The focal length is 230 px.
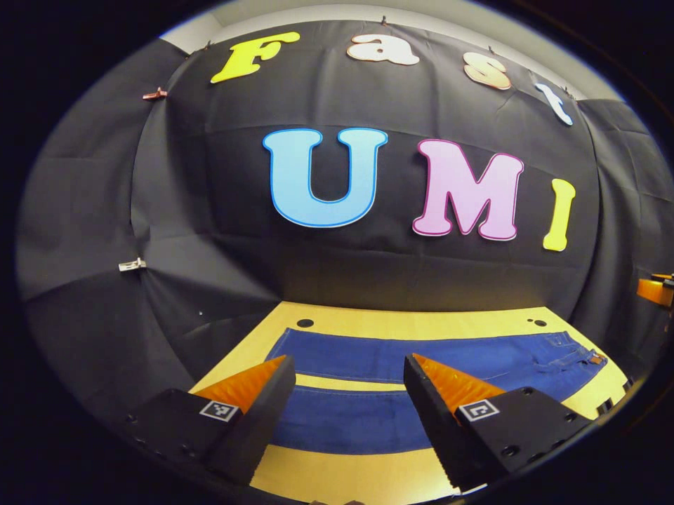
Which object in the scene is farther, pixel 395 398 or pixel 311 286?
pixel 311 286

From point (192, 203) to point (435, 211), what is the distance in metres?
0.865

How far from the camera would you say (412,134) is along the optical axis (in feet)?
1.834

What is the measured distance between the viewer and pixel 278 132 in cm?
60.0

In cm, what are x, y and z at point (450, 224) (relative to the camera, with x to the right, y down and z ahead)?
(35.4, -10.1, 63.7)

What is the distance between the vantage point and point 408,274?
2.392 ft

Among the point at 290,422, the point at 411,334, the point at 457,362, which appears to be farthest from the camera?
the point at 411,334

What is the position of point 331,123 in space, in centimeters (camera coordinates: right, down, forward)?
(-2.2, -44.4, 57.9)

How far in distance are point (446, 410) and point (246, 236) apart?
79.7 cm

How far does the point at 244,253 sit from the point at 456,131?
86.1cm

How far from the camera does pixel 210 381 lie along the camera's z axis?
0.361 meters

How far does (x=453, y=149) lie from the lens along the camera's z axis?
0.548m

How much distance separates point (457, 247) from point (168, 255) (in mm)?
1035

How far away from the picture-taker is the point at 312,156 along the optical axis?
0.625 m

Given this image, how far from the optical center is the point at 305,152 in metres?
0.618

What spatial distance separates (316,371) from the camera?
1.506 ft

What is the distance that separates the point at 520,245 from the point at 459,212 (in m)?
0.305

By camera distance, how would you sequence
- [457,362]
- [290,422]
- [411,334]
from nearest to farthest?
[290,422]
[457,362]
[411,334]

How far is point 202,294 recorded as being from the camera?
2.452 ft

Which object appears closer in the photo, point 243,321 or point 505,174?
point 505,174

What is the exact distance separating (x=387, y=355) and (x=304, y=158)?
68.2 cm

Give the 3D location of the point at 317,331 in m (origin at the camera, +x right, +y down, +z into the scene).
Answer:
(-0.063, 0.279, 0.660)
